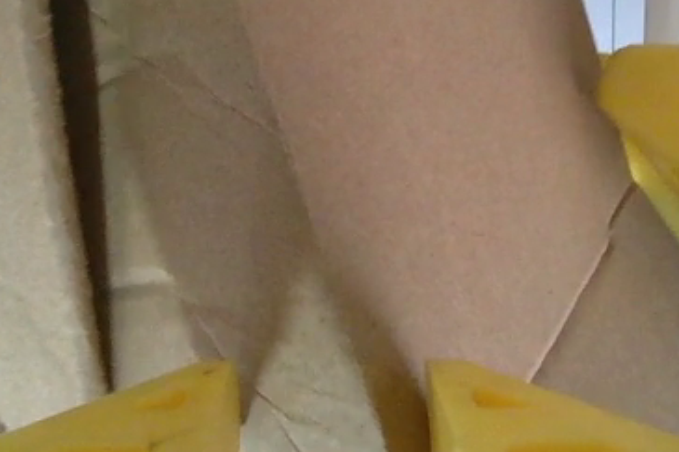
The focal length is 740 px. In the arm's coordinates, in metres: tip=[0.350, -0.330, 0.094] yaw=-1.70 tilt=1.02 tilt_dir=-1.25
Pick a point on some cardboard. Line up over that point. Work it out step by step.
Cardboard: at (365, 177)
Going straight down, the gripper lands at: (322, 394)
Gap right in the image ~ 0.014 m
Gap up in the image ~ 0.026 m
Image right, in the arm's axes = (cos(yaw), sin(yaw)) = (cos(-1.70), sin(-1.70)) = (-0.129, -0.992)
Image up, in the arm's axes = (-sin(yaw), cos(yaw)) = (0.992, -0.129)
Move = gap right * image right + gap up * image up = 0.014 * (-0.129, -0.992) + 0.026 * (0.992, -0.129) = (0.024, -0.017) m
Target = tip + move = (0.350, -0.330) + (0.024, -0.017) = (0.374, -0.347) m
Distance to move = sqrt(0.024**2 + (-0.017)**2) = 0.029 m
Lined up before the move (within 0.02 m)? 0.029 >= 0.02, so no
